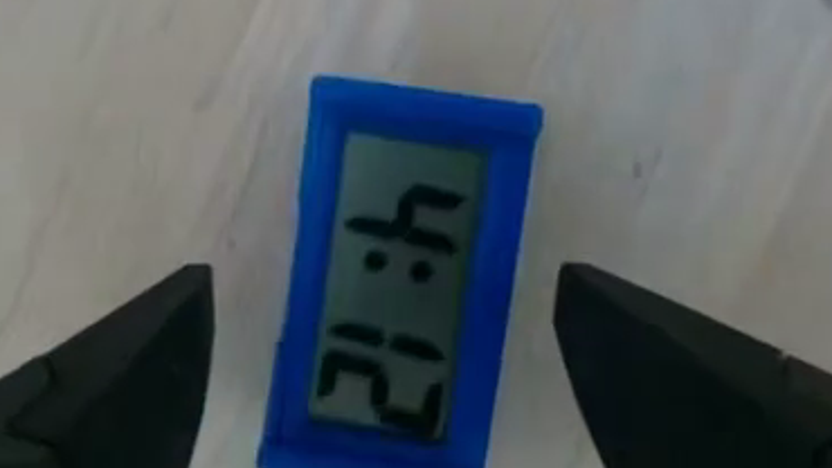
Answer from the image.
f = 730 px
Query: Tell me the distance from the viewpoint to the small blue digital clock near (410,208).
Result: Somewhere near 10.5 centimetres.
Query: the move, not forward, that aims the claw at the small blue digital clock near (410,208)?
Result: Roughly 0.4 centimetres to the right and 1.3 centimetres up.
